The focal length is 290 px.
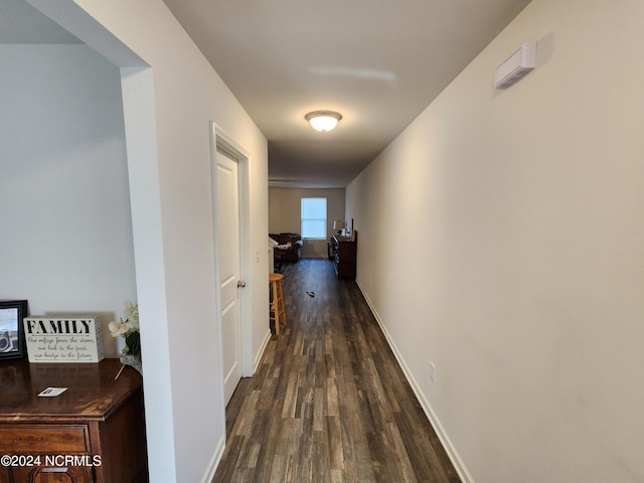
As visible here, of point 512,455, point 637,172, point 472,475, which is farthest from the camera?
point 472,475

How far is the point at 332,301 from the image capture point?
510 cm

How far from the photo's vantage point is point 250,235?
2619 mm

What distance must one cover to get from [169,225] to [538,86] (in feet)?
5.12

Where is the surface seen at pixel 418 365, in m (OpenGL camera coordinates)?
(0.83, -1.07, -2.48)

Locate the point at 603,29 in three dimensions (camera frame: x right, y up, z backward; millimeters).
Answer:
(829, 625, -851)

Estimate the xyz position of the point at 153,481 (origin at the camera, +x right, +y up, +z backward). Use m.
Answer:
(-0.73, -1.04, -1.25)

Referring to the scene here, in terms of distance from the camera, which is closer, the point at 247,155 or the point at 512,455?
the point at 512,455

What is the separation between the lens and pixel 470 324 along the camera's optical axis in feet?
5.33

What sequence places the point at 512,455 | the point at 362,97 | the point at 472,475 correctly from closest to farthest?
the point at 512,455 < the point at 472,475 < the point at 362,97

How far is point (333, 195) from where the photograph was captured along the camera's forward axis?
31.9 feet

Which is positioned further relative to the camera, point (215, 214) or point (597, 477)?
point (215, 214)

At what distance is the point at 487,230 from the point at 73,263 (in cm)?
206

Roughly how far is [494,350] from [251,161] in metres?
2.30

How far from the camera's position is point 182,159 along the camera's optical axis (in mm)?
1329

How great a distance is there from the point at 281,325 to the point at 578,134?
3.67 meters

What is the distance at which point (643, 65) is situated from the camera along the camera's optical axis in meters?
0.75

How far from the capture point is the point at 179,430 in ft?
4.25

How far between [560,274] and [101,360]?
2004mm

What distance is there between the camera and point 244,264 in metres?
2.63

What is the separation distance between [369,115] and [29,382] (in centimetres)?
270

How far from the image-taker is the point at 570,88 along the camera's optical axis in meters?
0.97

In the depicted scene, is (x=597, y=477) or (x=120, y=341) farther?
(x=120, y=341)
